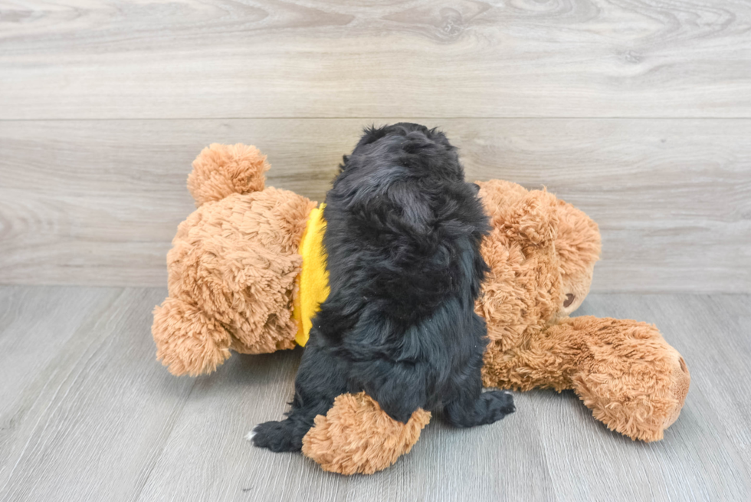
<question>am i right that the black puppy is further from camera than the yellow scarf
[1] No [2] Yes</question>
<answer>1</answer>
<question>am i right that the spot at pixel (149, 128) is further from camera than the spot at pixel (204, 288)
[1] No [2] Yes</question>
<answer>2</answer>
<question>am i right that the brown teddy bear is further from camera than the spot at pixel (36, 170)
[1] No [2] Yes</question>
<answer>1</answer>
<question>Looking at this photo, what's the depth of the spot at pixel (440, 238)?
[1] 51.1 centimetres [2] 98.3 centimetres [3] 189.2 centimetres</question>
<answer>1</answer>
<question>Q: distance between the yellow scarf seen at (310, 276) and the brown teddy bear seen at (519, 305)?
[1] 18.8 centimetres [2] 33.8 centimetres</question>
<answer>1</answer>
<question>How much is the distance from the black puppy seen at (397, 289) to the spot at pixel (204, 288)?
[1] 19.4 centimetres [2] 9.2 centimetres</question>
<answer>1</answer>
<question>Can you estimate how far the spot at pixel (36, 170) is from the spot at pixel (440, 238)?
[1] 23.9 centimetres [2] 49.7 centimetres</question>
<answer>2</answer>
